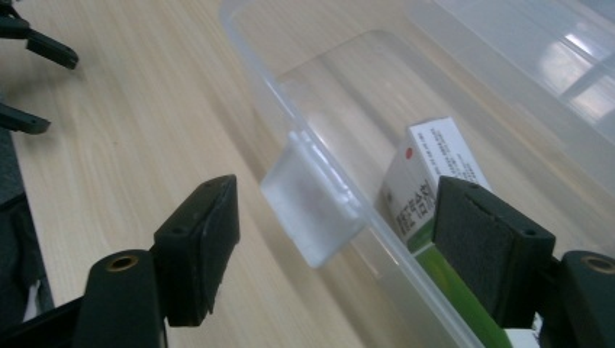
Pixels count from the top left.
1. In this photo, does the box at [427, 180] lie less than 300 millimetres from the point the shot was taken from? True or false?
True.
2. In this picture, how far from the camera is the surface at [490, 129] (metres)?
The camera is 0.289 metres from the surface at [490, 129].
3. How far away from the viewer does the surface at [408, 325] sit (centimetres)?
The camera is 22.6 centimetres from the surface at [408, 325].
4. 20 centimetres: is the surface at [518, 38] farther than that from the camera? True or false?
True.
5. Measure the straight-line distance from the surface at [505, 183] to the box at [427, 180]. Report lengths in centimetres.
Looks like 13.9 centimetres.
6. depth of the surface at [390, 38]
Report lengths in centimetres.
It's about 33.7 centimetres away.
